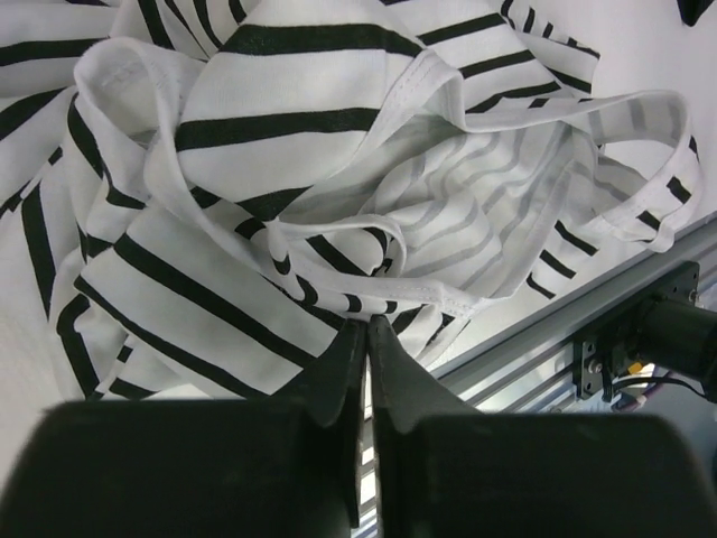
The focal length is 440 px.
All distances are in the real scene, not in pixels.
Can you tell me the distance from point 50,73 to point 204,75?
0.259ft

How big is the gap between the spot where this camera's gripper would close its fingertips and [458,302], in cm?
3.8

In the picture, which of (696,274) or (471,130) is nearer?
(471,130)

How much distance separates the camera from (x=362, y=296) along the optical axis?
13.9cm

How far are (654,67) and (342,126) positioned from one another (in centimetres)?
34.6

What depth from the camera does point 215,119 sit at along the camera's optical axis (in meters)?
0.102

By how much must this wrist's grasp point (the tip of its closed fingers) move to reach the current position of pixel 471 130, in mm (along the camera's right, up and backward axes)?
(46, 80, -42)

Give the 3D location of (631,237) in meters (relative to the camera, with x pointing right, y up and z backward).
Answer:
(0.131, 0.016, -0.212)

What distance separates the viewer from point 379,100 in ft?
0.370

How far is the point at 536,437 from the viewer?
0.032 metres

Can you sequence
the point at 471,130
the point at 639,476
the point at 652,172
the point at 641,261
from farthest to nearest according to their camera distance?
the point at 641,261 > the point at 652,172 > the point at 471,130 > the point at 639,476

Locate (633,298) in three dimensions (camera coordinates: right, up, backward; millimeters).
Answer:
(245, -26, -394)

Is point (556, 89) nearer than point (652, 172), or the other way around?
point (556, 89)

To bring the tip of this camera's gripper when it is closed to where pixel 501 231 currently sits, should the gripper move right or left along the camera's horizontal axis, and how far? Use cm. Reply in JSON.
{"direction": "right", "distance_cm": 7.1}

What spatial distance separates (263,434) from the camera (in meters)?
0.033

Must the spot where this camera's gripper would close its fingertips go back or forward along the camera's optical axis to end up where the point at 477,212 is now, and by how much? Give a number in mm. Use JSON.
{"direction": "forward", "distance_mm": 53}

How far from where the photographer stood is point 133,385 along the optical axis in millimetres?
141

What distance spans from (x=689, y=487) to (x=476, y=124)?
18.4cm

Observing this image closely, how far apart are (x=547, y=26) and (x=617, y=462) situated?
0.294 m

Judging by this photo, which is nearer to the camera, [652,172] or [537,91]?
[537,91]

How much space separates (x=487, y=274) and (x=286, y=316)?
0.116 m

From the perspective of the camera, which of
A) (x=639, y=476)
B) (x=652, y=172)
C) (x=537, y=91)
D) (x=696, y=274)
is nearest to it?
(x=639, y=476)

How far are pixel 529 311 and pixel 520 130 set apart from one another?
0.161 m

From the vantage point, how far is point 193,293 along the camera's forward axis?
12.5 cm

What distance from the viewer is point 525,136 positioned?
0.217 meters

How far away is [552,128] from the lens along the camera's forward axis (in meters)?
0.220

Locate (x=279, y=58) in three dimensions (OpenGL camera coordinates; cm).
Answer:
(-2.0, 4.9, -10.1)
